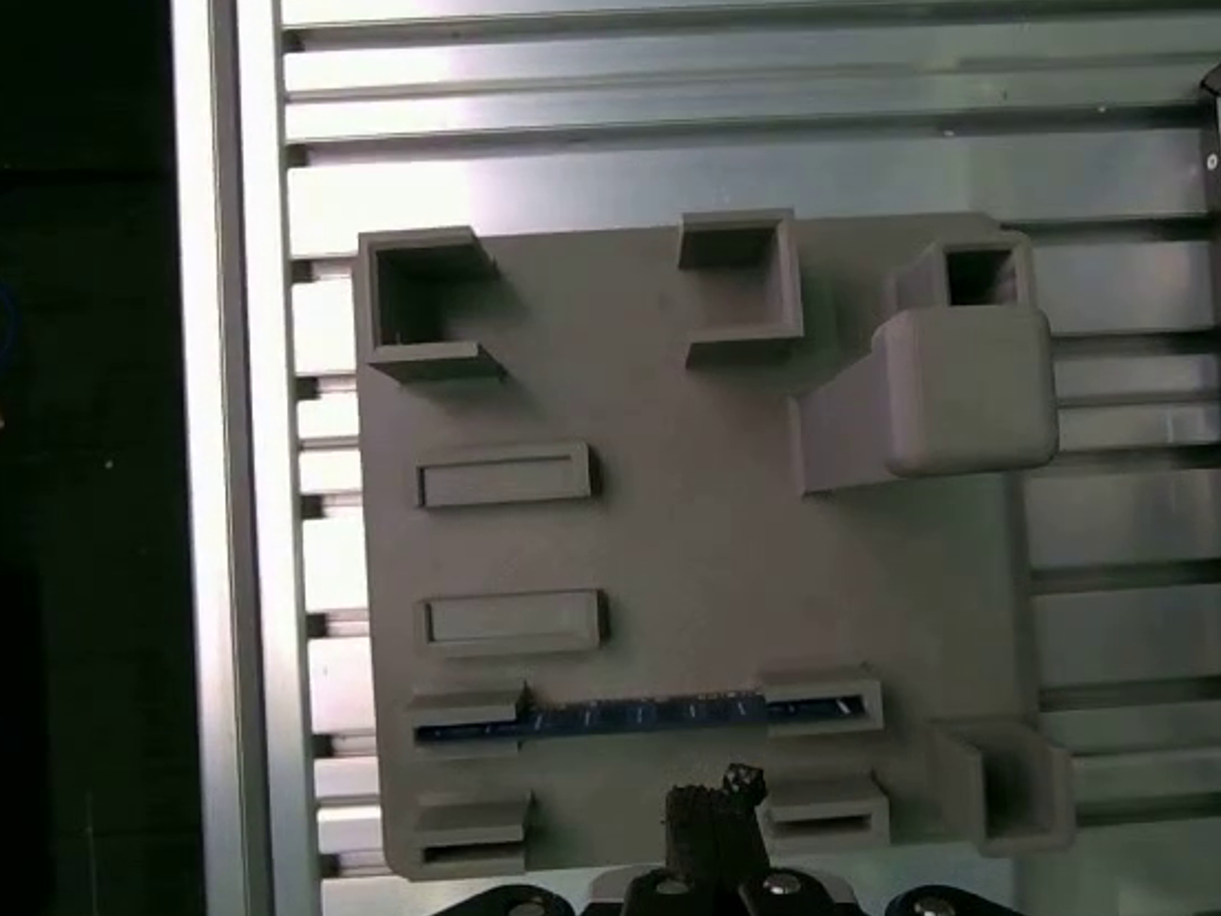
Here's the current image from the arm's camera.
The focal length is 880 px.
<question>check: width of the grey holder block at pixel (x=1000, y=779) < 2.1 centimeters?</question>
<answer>No.</answer>
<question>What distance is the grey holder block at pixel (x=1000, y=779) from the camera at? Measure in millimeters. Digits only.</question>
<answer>265</answer>
